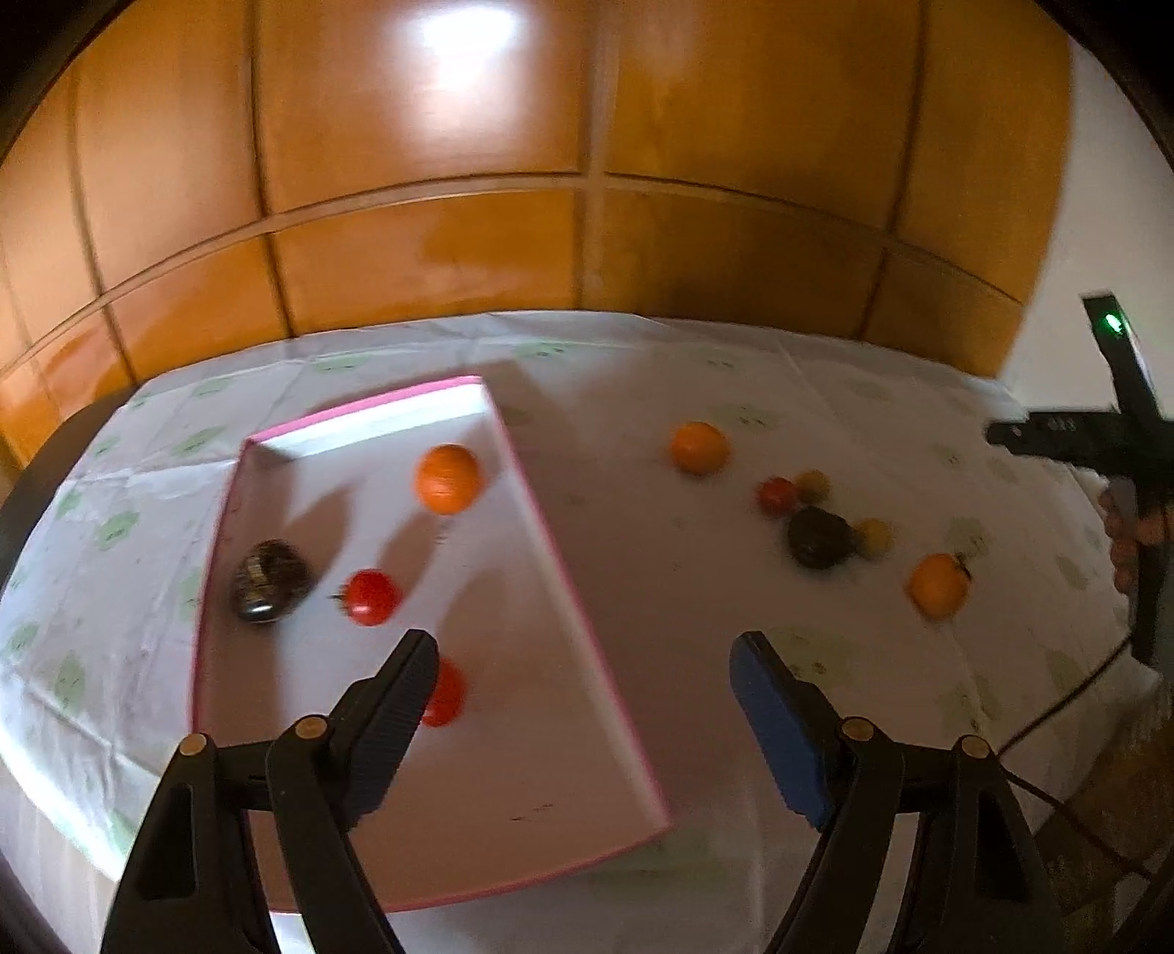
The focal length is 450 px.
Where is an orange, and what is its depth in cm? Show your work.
Position in the image: (446, 472)
Endpoints: (448, 445), (448, 514)
Apparent span = 514 - 445 = 69 px
True span ≈ 3.8 cm
Depth = focal length × true span / apparent span = 450 × 3.8 / 69 = 24.8 cm
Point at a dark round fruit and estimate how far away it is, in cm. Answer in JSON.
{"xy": [821, 541], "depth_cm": 23.4}
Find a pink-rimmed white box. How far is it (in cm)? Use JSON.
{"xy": [540, 783], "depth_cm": 15.6}
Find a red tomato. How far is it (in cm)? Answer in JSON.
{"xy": [446, 700], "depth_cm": 16.2}
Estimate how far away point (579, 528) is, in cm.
25.6
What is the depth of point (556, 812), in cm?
14.8
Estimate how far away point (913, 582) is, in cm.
22.7
